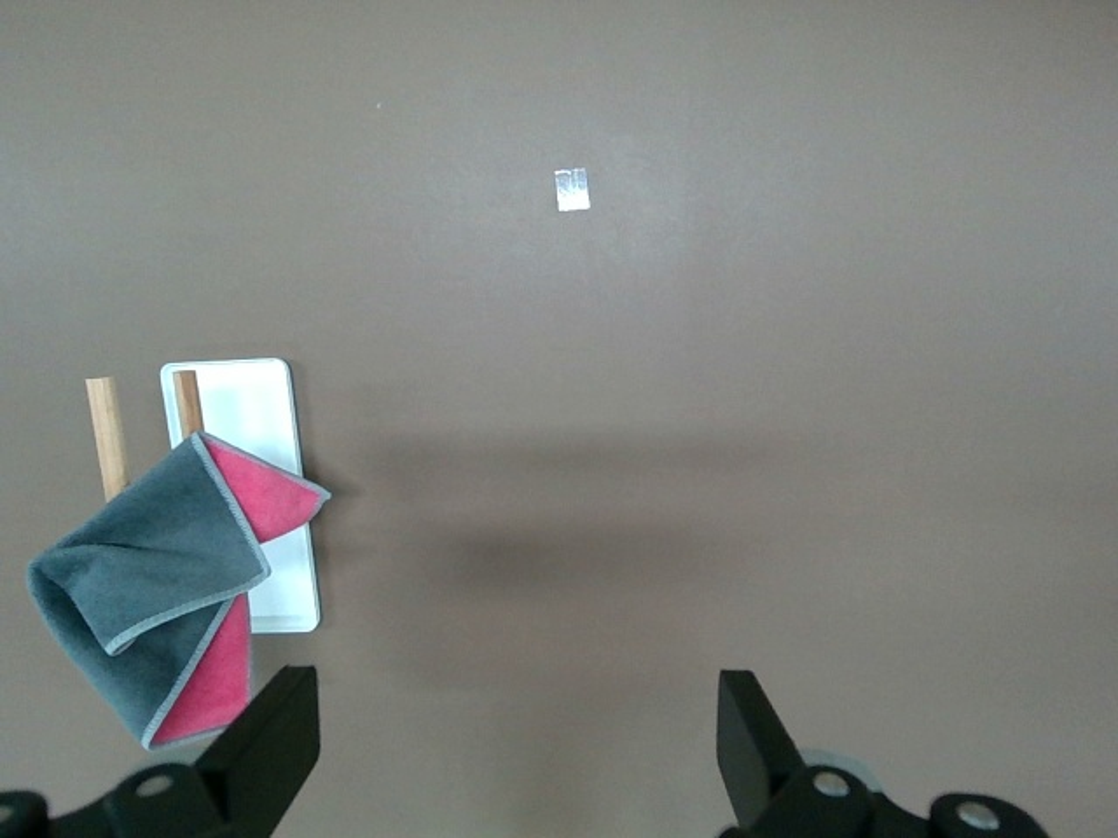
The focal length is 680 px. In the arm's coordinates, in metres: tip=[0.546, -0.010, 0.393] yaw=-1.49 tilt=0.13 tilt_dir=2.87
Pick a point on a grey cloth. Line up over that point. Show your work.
Grey cloth: pixel (133, 592)
Where the gripper would land: (573, 400)
Error right in the picture ≈ -0.268 m
Error up in the picture ≈ -0.087 m
Picture right, in the arm's axes = (cos(yaw), sin(yaw)) = (cos(-1.49), sin(-1.49)) = (0.081, -0.997)
Picture up, in the arm's axes = (-sin(yaw), cos(yaw)) = (0.997, 0.081)
Move = error right · picture right + error up · picture up = -0.268 · (0.081, -0.997) + (-0.087) · (0.997, 0.081) = (-0.108, 0.260) m
Target = tip + move = (0.546, -0.010) + (-0.108, 0.260) = (0.438, 0.250) m
Distance to move = √((-0.108)² + 0.260²) = 0.282 m
Lined up before moving (within 0.02 m)? 0.282 ≥ 0.02, so no
